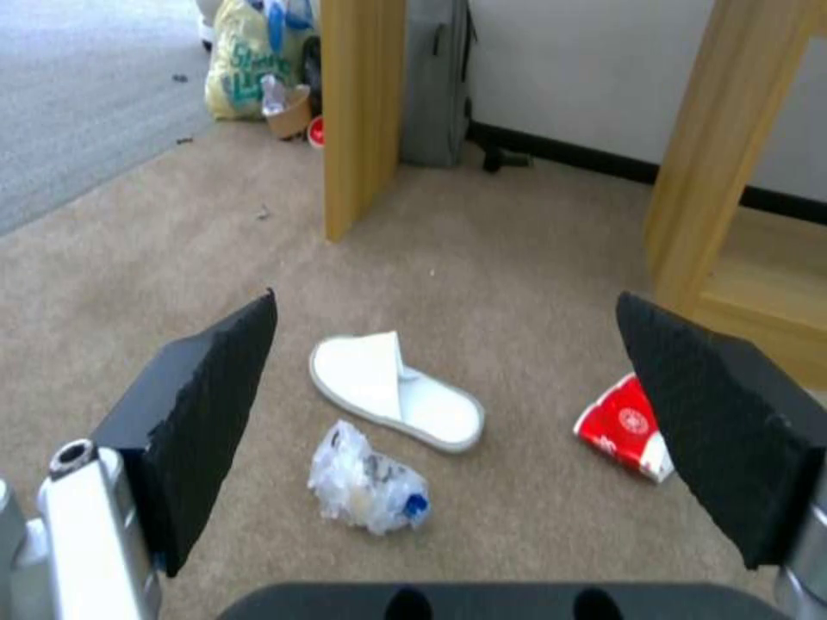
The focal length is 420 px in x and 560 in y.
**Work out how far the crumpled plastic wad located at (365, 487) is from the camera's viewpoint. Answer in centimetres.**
45.8 centimetres

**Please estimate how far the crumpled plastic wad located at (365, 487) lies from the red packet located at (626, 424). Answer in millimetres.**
370 millimetres

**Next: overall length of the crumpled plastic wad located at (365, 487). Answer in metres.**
0.139 metres

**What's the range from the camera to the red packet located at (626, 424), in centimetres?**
57.8 centimetres

